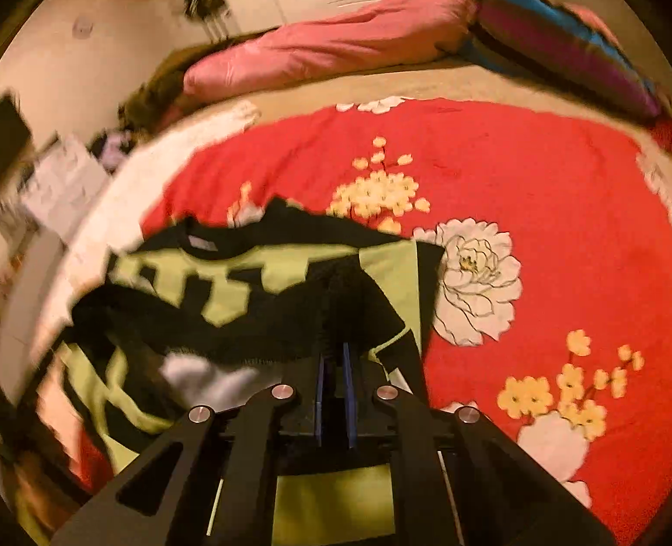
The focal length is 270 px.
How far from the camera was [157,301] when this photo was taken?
8.74 inches

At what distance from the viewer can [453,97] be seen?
35.0 centimetres

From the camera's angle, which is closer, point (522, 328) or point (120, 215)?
point (522, 328)

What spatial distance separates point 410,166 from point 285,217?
0.141 metres

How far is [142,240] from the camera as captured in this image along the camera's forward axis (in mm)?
303

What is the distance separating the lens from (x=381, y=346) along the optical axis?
5.88 inches

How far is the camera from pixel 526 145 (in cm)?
23.5

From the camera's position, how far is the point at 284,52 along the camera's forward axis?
1.628 ft

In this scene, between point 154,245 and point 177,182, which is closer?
point 154,245

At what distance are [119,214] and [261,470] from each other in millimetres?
662

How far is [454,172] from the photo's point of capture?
0.240 m

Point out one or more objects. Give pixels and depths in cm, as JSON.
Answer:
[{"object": "sweater", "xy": [248, 283], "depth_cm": 22.1}]

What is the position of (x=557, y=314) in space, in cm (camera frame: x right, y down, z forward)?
(16.6, 3.1, 14.7)

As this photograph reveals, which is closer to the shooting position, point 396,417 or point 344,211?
point 396,417

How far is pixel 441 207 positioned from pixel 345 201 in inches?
3.68

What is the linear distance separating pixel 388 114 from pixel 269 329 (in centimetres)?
31.6

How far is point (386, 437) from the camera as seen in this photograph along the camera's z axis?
64mm

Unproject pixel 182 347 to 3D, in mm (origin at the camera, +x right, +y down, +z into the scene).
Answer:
(-126, 61, 188)
